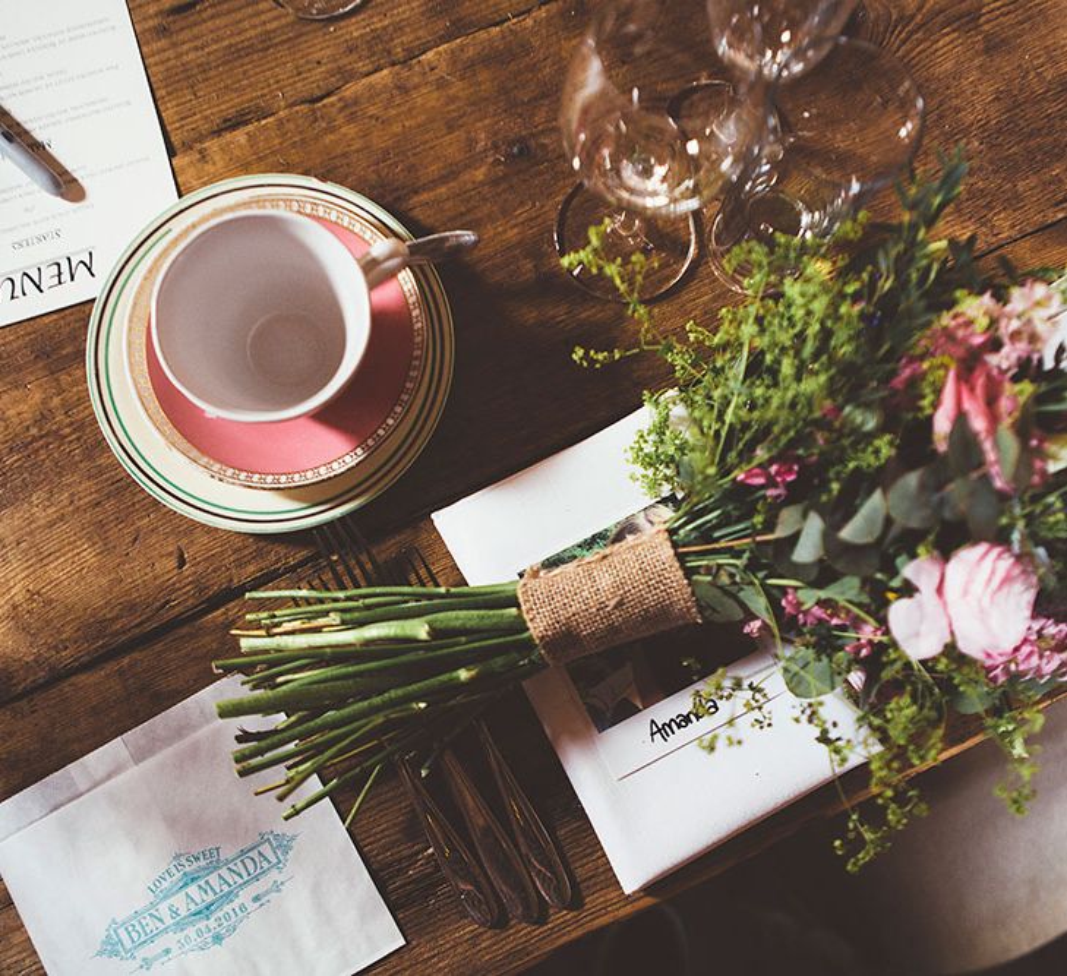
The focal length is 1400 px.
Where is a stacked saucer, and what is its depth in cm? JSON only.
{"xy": [286, 448], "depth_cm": 62.0}
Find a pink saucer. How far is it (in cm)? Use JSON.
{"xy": [315, 430], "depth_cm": 62.0}
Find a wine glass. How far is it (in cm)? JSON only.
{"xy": [826, 145], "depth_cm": 62.8}
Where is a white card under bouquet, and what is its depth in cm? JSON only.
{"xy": [622, 701], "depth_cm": 64.3}
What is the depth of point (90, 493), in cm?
64.7
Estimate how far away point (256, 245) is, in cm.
59.6
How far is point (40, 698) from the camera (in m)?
0.647
